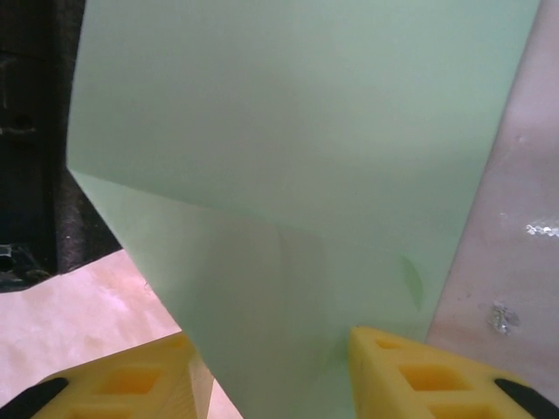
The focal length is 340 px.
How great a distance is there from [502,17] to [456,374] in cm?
8.6

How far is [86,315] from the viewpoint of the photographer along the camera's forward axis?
0.482 feet

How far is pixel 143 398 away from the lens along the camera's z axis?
0.190ft

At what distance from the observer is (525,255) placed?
0.280 ft

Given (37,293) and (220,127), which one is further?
(37,293)

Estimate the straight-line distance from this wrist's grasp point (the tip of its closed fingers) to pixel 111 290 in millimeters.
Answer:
85

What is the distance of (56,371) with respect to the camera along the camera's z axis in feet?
0.510

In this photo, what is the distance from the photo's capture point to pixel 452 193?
0.087 metres

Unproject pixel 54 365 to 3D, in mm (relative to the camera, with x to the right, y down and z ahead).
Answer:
(-103, 70, 156)

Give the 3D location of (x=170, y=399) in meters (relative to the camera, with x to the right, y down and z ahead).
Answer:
(-0.019, 0.033, 0.060)

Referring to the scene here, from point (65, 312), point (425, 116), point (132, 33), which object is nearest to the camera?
point (132, 33)

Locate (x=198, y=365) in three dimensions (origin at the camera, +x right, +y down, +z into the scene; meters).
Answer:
(-0.018, 0.035, 0.078)

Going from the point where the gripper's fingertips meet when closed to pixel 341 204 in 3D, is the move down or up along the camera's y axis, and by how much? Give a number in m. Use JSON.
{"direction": "up", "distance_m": 0.037}

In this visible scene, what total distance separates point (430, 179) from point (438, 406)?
0.051 metres

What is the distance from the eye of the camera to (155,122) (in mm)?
62

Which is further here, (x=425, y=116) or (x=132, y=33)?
(x=425, y=116)

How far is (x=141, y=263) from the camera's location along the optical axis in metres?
0.061

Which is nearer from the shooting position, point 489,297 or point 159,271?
point 159,271

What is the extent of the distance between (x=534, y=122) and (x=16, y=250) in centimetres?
11.5

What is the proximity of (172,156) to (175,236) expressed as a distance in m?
0.015

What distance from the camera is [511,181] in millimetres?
86

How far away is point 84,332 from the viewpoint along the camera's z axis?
0.148 meters

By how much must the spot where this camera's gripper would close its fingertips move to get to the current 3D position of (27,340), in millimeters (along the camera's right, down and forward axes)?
(-122, 26, 70)

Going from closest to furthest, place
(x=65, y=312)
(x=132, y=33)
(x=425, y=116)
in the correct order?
1. (x=132, y=33)
2. (x=425, y=116)
3. (x=65, y=312)

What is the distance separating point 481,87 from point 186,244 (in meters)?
0.080

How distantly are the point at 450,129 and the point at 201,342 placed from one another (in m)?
0.077

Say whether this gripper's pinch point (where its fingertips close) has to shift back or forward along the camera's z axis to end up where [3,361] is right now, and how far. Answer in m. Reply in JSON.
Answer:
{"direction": "forward", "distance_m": 0.077}
